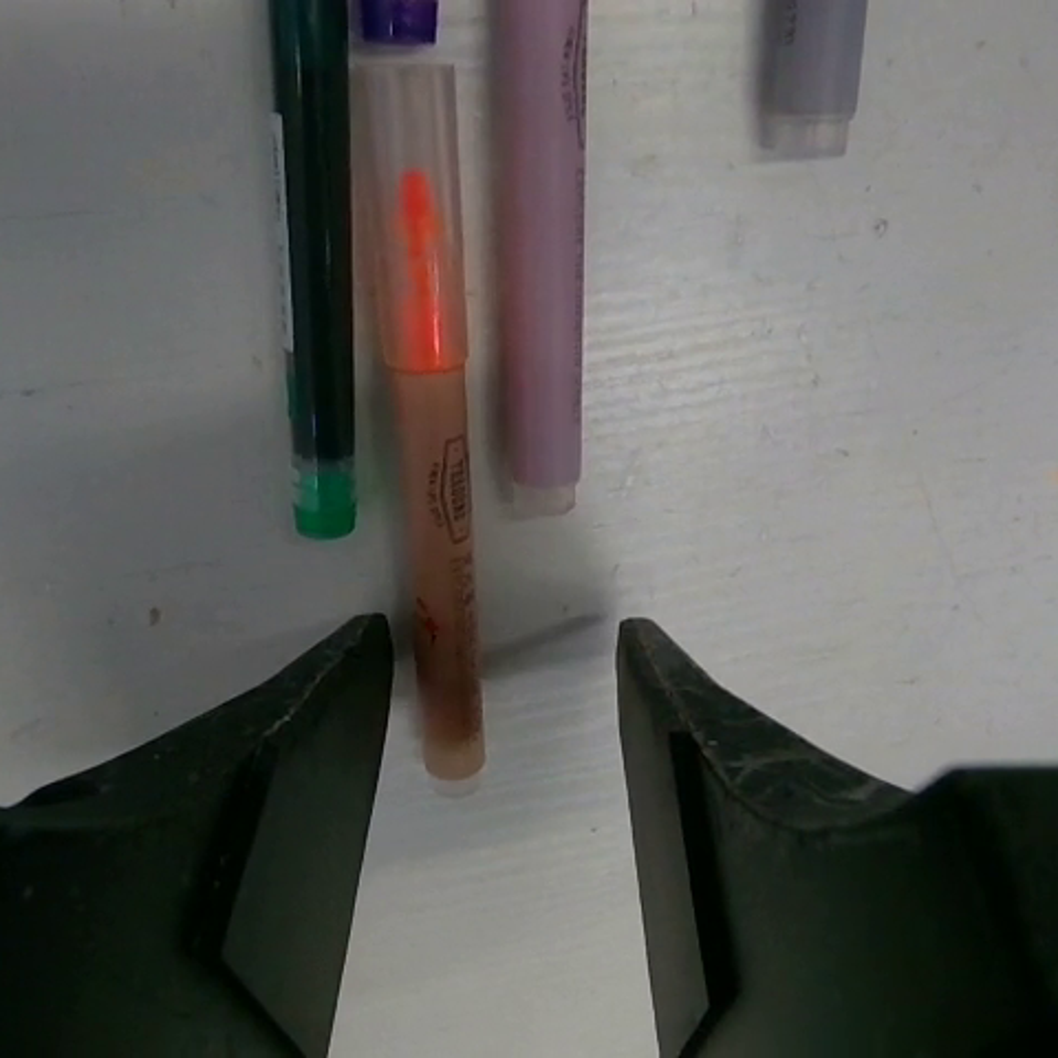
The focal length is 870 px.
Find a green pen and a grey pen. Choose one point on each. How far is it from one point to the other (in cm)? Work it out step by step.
Green pen: at (311, 265), depth ≈ 11.4 cm
Grey pen: at (814, 67), depth ≈ 11.8 cm
Difference across the image ≈ 7.4 cm
Depth difference = 11.8 - 11.4 = 0.4 cm
Distance = √(difference across the image² + depth difference²) = √(7.4² + 0.4²) = 7.4 cm
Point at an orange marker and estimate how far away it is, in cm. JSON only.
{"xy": [435, 508], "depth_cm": 13.3}
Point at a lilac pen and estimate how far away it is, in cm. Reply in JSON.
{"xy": [543, 245], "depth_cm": 12.1}
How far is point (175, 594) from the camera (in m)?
0.14
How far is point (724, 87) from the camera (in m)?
0.12
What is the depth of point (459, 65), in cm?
11.3
